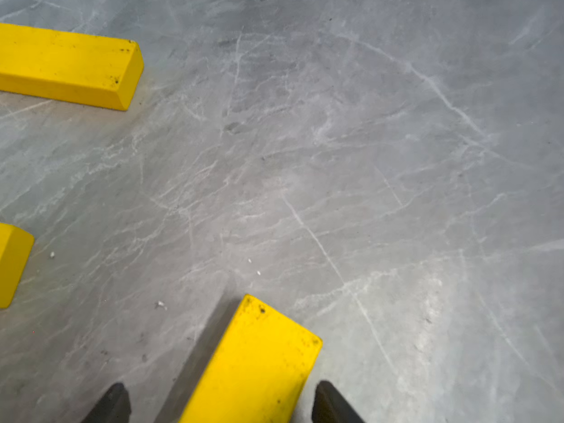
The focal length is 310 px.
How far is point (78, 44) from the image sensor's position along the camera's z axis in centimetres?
13.7

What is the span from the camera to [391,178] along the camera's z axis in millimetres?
148

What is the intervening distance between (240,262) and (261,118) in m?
0.07

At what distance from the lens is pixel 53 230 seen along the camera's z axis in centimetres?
11.7

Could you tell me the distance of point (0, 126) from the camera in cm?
13.2

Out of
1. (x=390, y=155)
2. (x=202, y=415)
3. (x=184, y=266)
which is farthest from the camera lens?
(x=390, y=155)

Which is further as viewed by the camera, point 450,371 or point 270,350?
point 450,371

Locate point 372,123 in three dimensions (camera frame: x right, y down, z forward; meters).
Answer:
(0.041, -0.039, 0.158)

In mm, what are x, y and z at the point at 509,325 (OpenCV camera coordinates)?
(82, 40, 131)

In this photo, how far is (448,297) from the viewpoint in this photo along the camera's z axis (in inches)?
5.19

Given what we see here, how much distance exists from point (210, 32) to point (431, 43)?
117 mm

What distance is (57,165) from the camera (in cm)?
12.8

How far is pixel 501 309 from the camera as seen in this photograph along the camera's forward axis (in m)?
0.13

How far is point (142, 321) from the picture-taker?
0.11m

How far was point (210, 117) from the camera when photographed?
0.15 m

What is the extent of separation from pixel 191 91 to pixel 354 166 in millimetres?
87

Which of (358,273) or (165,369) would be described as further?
(358,273)

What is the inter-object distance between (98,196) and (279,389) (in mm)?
105

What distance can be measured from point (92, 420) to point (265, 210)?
92 mm

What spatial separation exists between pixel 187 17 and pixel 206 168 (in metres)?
0.09

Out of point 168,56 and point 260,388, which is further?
point 168,56

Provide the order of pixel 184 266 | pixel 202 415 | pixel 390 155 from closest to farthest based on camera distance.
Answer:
pixel 202 415, pixel 184 266, pixel 390 155

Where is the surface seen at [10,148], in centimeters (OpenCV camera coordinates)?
(-13.3, -2.9, 12.8)
